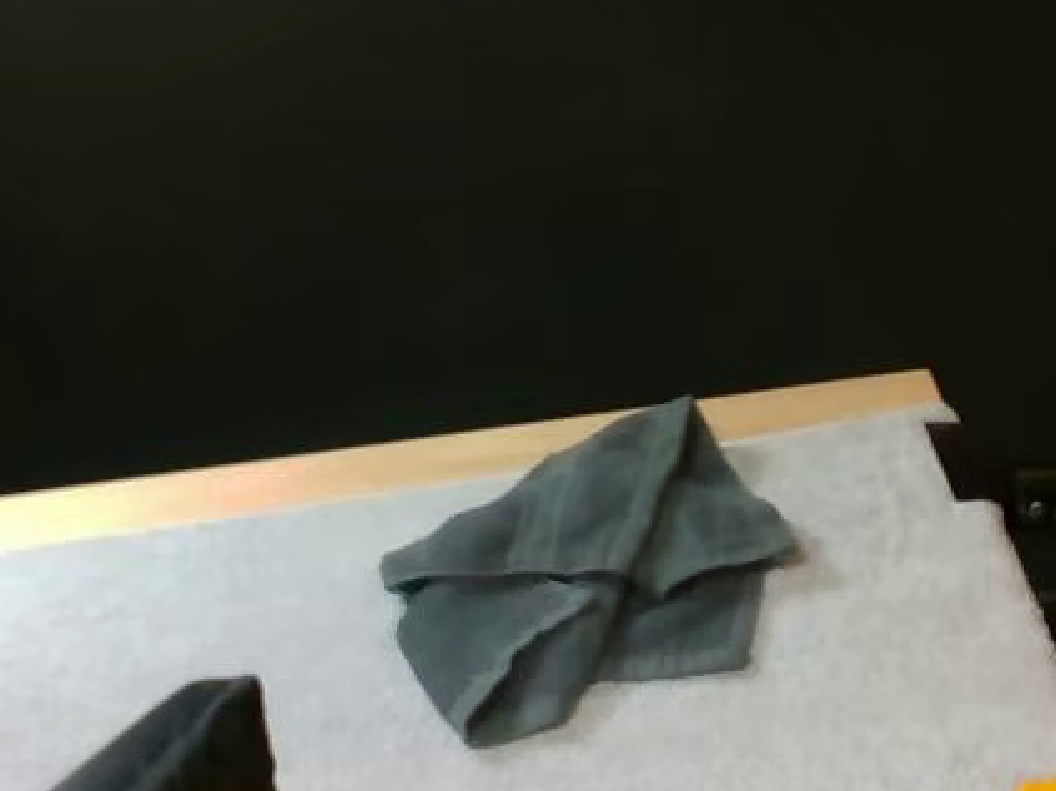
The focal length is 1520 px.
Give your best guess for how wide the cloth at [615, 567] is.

19.2 cm wide.

